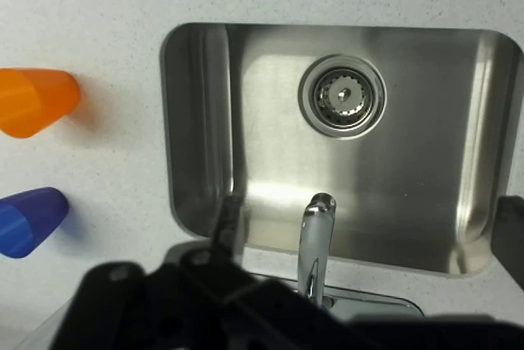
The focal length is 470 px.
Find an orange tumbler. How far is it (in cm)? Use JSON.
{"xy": [26, 99], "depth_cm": 50.3}
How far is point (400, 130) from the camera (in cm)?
63.5
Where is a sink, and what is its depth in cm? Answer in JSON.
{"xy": [434, 131], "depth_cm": 61.7}
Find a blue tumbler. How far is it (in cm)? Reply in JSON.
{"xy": [25, 220], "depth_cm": 55.6}
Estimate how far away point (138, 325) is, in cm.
10.6
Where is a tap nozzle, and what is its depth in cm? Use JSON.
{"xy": [315, 240], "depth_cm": 38.3}
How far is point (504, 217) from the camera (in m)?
0.151
